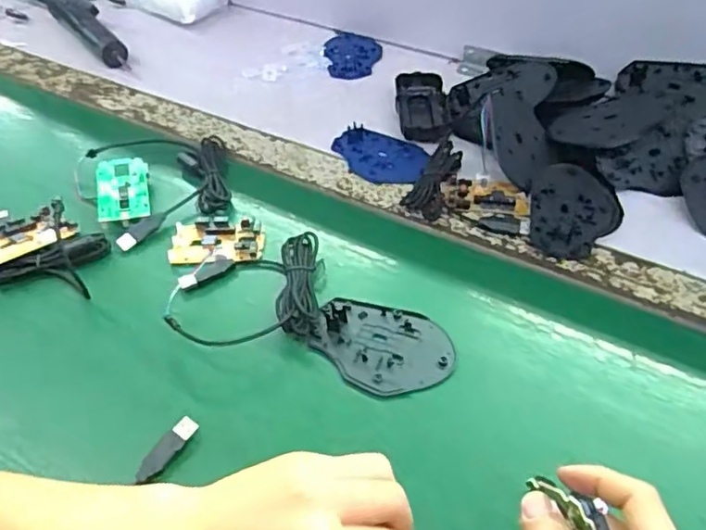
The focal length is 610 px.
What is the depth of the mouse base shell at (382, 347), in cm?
44.3
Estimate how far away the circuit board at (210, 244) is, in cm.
52.2
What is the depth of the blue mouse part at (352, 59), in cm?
75.8
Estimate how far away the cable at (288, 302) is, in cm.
47.0
